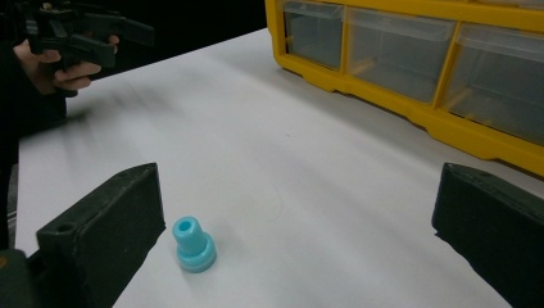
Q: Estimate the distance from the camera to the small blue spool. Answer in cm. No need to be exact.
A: 19 centimeters
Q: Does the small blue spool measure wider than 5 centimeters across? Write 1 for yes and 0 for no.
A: 0
